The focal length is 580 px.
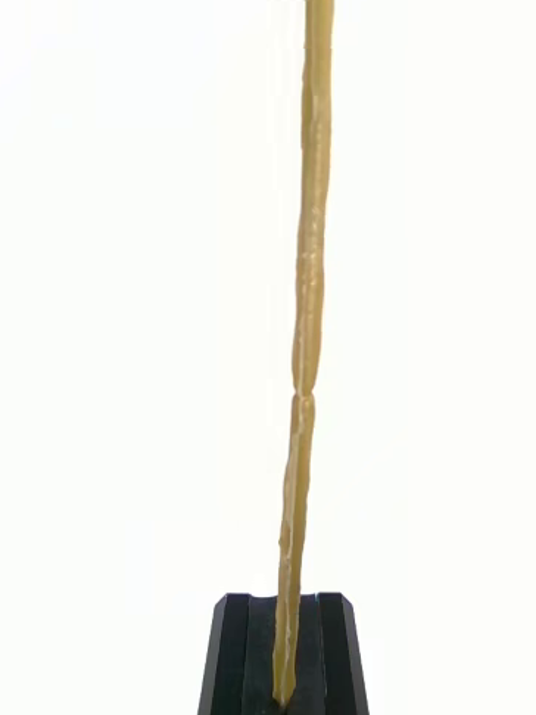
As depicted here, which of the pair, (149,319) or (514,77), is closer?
(149,319)

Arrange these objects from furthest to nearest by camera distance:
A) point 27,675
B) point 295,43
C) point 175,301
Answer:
point 295,43 → point 175,301 → point 27,675

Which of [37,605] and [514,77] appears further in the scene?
[514,77]

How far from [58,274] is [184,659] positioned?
0.813ft

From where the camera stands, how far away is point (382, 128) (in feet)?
1.617

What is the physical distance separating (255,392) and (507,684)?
31.2 cm

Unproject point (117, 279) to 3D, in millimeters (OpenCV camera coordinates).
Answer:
(-97, -51, 375)

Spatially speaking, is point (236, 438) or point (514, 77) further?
point (514, 77)

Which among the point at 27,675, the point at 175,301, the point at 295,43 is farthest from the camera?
the point at 295,43

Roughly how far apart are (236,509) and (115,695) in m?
0.124

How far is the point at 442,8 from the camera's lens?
0.553m

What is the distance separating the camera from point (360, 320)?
17.76 inches

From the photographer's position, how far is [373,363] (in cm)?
45.0

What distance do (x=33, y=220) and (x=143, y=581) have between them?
23.1 centimetres

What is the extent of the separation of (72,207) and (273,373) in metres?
0.173

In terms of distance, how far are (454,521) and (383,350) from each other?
0.148m

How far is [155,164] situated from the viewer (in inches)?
15.65

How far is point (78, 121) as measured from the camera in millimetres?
379

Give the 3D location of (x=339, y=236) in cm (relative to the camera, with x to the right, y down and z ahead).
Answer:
(5.7, -9.6, 45.5)

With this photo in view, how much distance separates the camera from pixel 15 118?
36.2 centimetres

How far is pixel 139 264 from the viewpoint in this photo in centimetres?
38.2

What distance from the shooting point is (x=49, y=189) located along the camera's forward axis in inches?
14.37

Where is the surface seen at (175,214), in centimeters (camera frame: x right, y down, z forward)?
(-6.4, -9.9, 39.9)
